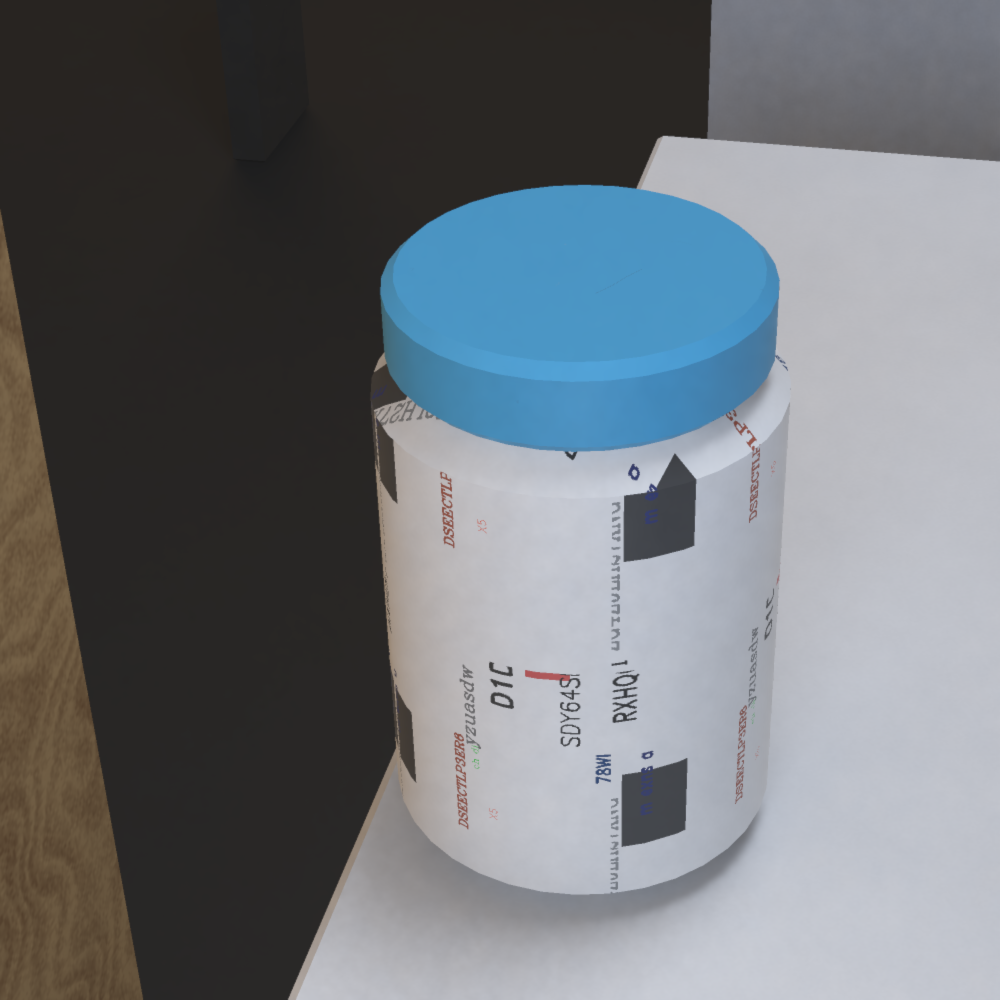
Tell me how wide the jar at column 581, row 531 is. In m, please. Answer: 0.063 m.
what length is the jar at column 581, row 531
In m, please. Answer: 0.116 m.
